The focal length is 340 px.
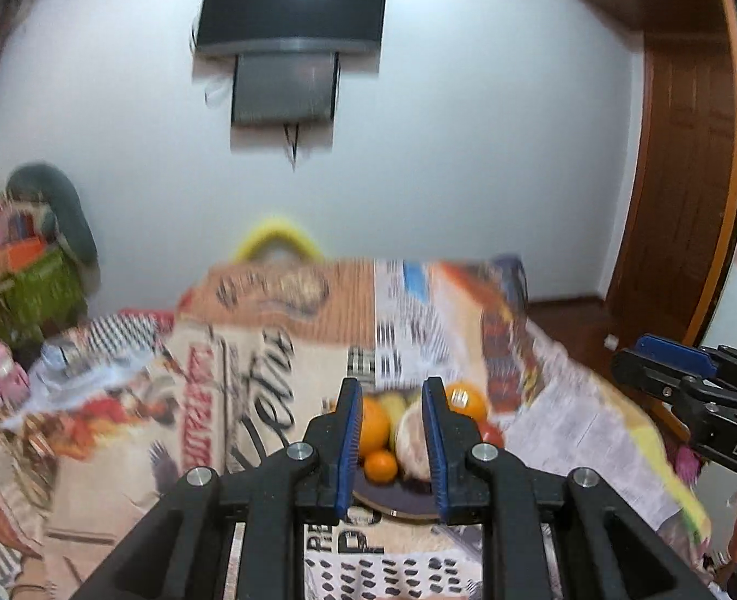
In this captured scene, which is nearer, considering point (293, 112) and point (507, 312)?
point (507, 312)

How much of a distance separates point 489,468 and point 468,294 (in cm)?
60.9

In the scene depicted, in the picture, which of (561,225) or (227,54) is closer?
(227,54)

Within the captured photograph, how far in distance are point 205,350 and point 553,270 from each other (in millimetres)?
1946

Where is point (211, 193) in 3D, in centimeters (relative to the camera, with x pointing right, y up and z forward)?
(-64.5, 42.8, 120.9)

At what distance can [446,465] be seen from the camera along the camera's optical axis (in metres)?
0.074

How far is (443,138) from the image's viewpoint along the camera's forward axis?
1.331 meters

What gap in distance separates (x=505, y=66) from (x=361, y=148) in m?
0.826

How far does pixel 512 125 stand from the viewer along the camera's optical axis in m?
1.355

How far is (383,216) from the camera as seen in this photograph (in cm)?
143.6

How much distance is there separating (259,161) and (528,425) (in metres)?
1.268

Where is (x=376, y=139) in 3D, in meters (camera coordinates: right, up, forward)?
(0.023, 0.660, 1.277)

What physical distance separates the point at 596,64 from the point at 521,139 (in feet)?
2.711

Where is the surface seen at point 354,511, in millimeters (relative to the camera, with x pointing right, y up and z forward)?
(-17, -203, 277)

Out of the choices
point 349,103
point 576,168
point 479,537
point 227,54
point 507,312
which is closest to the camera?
point 479,537

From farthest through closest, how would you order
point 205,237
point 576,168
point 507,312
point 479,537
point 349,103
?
point 576,168 > point 205,237 > point 349,103 > point 507,312 > point 479,537

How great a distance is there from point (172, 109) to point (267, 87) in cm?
40.8

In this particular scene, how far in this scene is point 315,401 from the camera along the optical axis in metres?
0.419

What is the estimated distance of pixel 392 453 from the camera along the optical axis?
0.323 meters

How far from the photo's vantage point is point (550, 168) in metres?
1.501

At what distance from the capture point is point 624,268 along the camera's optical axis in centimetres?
174.9

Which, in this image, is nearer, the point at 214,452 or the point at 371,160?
the point at 214,452

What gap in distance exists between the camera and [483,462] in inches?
2.78
